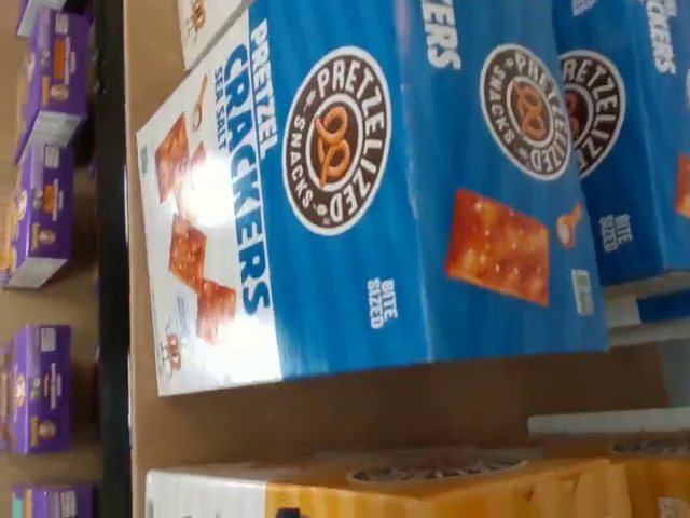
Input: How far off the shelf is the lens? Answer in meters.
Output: 0.335 meters
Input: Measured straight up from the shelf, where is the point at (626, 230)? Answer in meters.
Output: 0.196 meters
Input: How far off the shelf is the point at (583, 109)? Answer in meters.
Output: 0.185 meters
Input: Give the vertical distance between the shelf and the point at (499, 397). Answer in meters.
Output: 0.000 meters
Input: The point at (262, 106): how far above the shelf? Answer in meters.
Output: 0.140 meters
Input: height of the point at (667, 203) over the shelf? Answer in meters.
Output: 0.210 meters
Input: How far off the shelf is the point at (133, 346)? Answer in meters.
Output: 0.000 meters
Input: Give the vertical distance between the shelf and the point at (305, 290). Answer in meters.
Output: 0.156 meters
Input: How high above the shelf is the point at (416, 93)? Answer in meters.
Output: 0.214 meters
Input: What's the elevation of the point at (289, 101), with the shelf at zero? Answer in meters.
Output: 0.157 meters
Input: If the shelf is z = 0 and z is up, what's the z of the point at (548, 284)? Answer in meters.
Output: 0.217 meters
